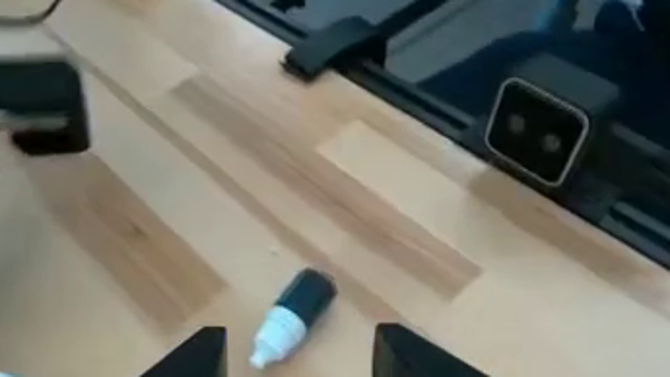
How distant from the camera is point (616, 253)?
0.976ft

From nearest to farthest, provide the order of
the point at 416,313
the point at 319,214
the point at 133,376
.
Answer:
1. the point at 133,376
2. the point at 416,313
3. the point at 319,214

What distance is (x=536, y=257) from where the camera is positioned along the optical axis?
0.30 meters

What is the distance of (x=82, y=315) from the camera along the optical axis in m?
0.28

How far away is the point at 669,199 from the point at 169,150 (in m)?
0.24

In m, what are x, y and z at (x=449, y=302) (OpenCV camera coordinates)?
(0.049, 0.050, 0.280)

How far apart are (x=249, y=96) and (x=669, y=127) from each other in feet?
1.35

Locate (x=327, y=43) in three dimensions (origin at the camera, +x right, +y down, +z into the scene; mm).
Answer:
(-6, -87, 393)

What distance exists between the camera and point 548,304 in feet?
0.92

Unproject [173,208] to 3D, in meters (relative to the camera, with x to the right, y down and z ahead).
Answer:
(-0.083, 0.010, 0.318)

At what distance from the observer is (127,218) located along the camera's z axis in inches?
12.36

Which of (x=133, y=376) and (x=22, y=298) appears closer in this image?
(x=133, y=376)

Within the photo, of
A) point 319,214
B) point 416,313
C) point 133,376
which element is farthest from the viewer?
point 319,214

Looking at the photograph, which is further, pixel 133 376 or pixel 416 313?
pixel 416 313

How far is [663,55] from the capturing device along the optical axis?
63.3cm

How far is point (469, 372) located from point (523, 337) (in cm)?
19.6

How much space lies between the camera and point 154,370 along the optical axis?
82 millimetres

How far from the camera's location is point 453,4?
196.4 centimetres

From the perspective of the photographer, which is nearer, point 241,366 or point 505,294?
point 241,366

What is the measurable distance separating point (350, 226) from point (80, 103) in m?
0.14

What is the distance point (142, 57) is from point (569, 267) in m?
0.28

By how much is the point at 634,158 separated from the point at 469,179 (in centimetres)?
7.2

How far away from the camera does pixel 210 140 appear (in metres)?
0.35
